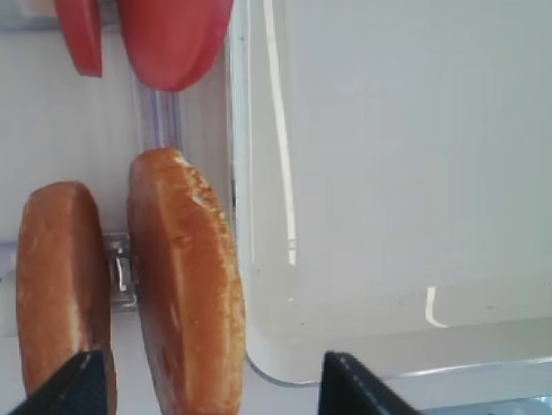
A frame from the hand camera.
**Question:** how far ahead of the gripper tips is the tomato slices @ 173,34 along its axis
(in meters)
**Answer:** Something like 0.073 m.

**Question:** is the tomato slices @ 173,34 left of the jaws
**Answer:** yes

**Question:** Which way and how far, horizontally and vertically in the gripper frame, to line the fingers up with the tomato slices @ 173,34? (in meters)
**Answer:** It's 0.011 m to the left and 0.069 m up in the gripper's frame.

